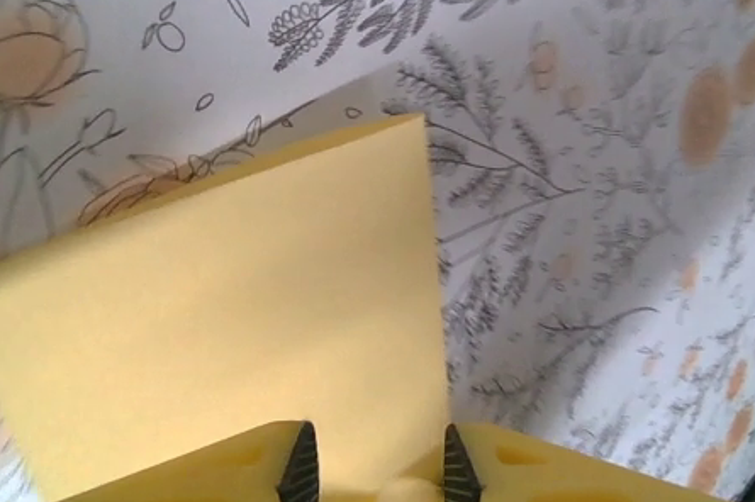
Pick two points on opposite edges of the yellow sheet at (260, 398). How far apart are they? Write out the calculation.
Physical size ≈ 9.9 cm
Edges: (40, 491), (441, 323)
Size in pixels = √((441 - 40)² + (491 - 323)²) = 435 px
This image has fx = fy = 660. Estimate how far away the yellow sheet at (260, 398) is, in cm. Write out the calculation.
Distance = focal length · physical size / size in pixels = 660 · 9.9 / 435 = 15.0 cm
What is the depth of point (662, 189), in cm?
24.8
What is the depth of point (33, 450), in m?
0.118
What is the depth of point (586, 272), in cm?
22.6
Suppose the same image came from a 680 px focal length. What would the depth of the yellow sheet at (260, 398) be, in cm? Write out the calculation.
Distance = focal length · physical size / size in pixels = 680 · 9.9 / 435 = 15.5 cm
